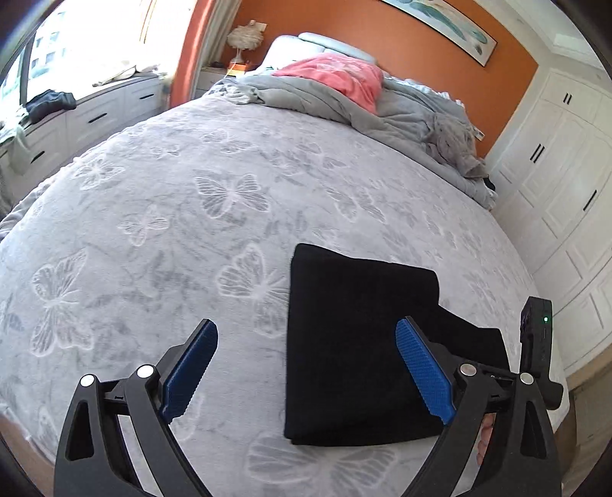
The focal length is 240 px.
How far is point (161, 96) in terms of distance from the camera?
118.7cm

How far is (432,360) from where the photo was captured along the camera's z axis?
0.076m

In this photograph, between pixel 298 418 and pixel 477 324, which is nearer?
pixel 298 418

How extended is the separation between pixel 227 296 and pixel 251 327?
0.042m

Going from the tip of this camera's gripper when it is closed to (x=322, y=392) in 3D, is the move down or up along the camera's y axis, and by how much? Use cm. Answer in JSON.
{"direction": "down", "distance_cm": 8.8}

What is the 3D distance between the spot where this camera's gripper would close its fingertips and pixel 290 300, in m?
0.129

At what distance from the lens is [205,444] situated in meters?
0.136

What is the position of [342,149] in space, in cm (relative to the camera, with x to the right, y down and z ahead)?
(11.0, -34.4, 69.9)

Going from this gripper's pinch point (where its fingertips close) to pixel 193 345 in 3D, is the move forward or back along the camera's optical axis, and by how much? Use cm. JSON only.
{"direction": "back", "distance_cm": 4.6}

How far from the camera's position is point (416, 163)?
40.69 inches

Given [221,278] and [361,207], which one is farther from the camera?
[361,207]

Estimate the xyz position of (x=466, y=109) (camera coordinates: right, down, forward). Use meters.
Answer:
(1.429, -1.332, 1.466)

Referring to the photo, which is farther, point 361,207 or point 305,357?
point 361,207

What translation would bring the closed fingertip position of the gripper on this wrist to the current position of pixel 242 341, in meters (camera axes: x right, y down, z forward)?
(-0.063, 0.047, 0.084)

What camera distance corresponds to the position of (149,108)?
3.783 ft

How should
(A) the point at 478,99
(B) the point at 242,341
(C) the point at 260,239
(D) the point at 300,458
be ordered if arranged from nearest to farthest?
(D) the point at 300,458 → (B) the point at 242,341 → (C) the point at 260,239 → (A) the point at 478,99

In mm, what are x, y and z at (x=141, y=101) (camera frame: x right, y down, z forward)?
(-1116, -1047, 1034)

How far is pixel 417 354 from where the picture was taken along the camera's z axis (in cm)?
8.8

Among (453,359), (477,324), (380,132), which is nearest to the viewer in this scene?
(453,359)

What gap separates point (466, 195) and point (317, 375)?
1.350 m

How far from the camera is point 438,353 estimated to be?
0.259 ft

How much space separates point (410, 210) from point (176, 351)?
0.614 metres

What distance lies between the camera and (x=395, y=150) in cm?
101.2

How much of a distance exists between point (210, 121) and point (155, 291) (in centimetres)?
52.2

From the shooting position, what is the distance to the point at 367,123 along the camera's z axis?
0.968m

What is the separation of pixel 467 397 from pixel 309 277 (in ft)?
0.757

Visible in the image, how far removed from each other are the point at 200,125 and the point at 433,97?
1681mm
